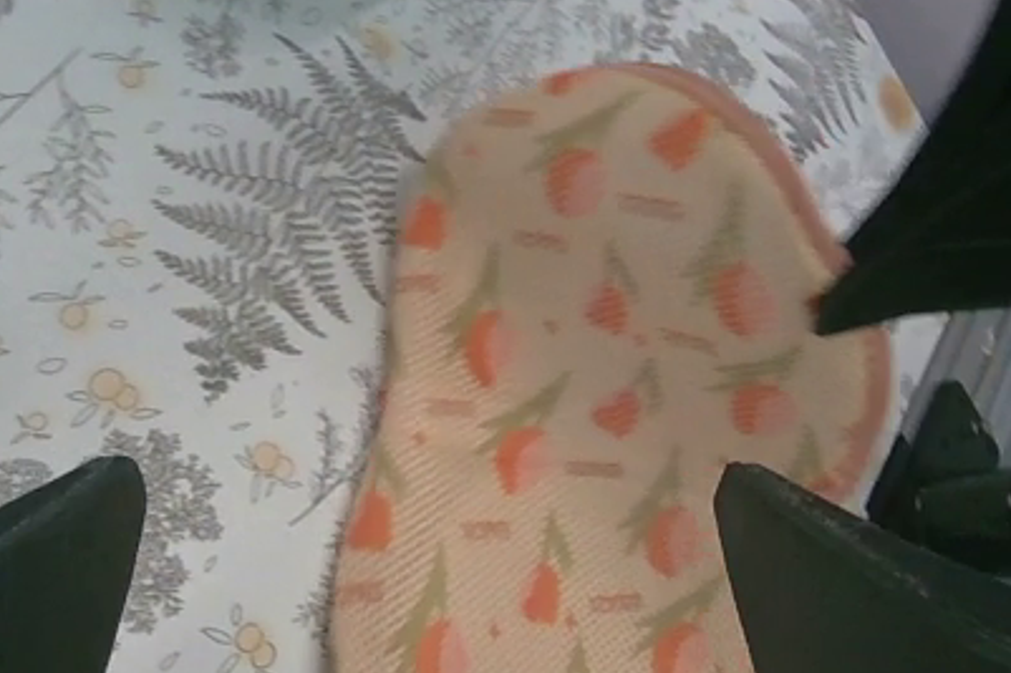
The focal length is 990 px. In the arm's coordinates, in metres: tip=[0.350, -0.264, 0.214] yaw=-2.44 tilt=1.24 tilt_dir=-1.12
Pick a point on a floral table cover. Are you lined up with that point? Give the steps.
Floral table cover: pixel (6, 112)
Going straight down, the gripper lands at: (65, 556)
Gap right in the image: about -0.036 m
Gap up in the image: about 0.136 m
Image right, in the arm's axes = (cos(yaw), sin(yaw)) = (cos(-2.44), sin(-2.44)) = (-0.764, -0.645)
Image up, in the arm's axes = (-sin(yaw), cos(yaw)) = (0.645, -0.764)
Move = gap right * image right + gap up * image up = -0.036 * (-0.764, -0.645) + 0.136 * (0.645, -0.764) = (0.115, -0.081) m
Target = tip + move = (0.350, -0.264) + (0.115, -0.081) = (0.465, -0.345) m
Distance to move = sqrt(0.115^2 + (-0.081)^2) = 0.141 m
Lined up (within 0.02 m)? 0.141 >= 0.02, so no
